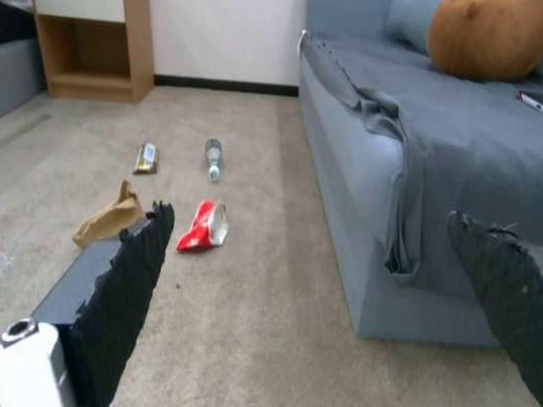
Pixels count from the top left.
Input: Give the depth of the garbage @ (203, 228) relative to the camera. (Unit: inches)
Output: 30.8 inches, roughly.
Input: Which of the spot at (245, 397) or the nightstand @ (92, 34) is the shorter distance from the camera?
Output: That's the spot at (245, 397).
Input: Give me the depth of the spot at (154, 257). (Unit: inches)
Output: Roughly 3.9 inches from the viewpoint.
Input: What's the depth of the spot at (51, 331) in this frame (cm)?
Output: I'd estimate 6.2 centimetres.
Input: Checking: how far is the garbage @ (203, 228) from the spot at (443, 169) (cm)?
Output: Just about 52.9 centimetres.
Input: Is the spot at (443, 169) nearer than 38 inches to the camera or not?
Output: Yes.
